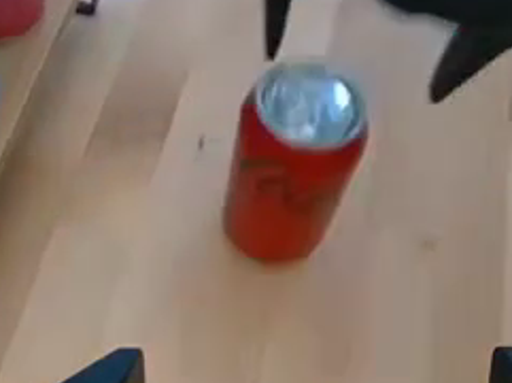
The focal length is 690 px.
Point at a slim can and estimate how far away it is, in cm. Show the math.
Location: (304, 118)
Edge pixels: (233, 153), (350, 173)
Apparent size = √((350 - 233)² + (173 - 153)²) = 119 px
Physical size ≈ 6.0 cm
Depth = focal length × physical size / apparent size = 690 × 6.0 / 119 = 34.8 cm
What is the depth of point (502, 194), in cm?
47.2
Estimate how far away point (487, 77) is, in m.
0.519
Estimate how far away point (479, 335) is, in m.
0.422
